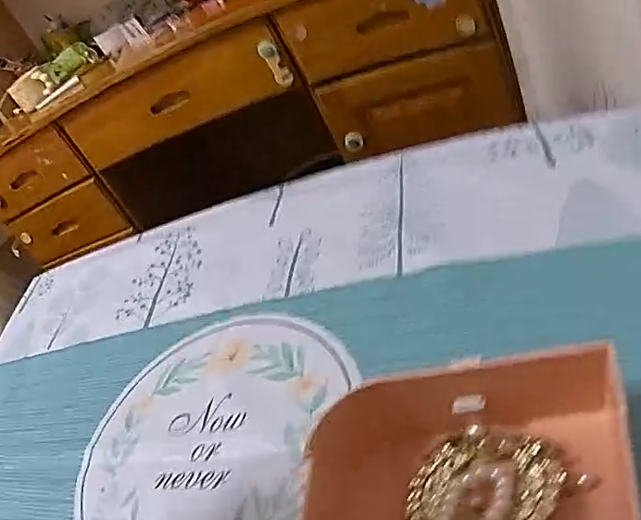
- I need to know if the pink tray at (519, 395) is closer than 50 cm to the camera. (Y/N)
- Y.
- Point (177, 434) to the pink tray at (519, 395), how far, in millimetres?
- Close to 209 mm.
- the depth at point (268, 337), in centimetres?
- 36.2 cm.
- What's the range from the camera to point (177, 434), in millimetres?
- Close to 331 mm.
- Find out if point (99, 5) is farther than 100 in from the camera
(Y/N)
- N.
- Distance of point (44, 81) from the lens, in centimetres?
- Maybe 112.7 cm.
